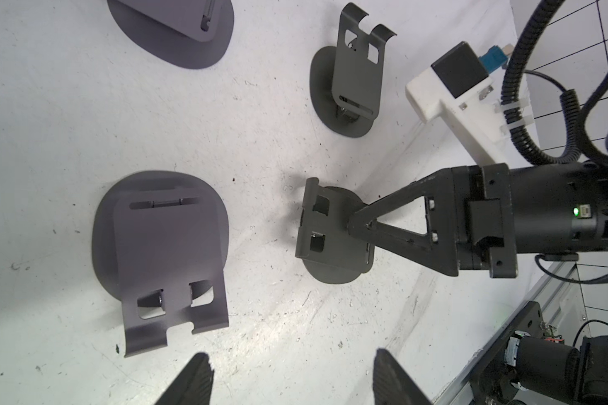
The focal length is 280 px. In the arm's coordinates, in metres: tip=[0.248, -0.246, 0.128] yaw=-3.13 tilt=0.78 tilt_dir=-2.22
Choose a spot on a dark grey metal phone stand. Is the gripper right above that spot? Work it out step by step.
Dark grey metal phone stand: pixel (345, 75)
Going straight down, the gripper lands at: (205, 308)
Gap right in the picture ≈ 0.118 m
Gap up in the picture ≈ 0.173 m
Picture right, in the arm's axes = (cos(yaw), sin(yaw)) = (cos(-3.13), sin(-3.13)) = (-1.000, -0.012)
Picture up, in the arm's axes = (-sin(yaw), cos(yaw)) = (0.012, -1.000)
Move = gap right × picture right + gap up × picture up = 0.118 × (-1.000, -0.012) + 0.173 × (0.012, -1.000) = (-0.116, -0.174) m
Goal = tip + move = (0.248, -0.246) + (-0.116, -0.174) = (0.132, -0.420) m
Distance to move = √((-0.116)² + (-0.174)²) = 0.209 m
Lined up (within 0.02 m)? 0.209 ≥ 0.02, so no
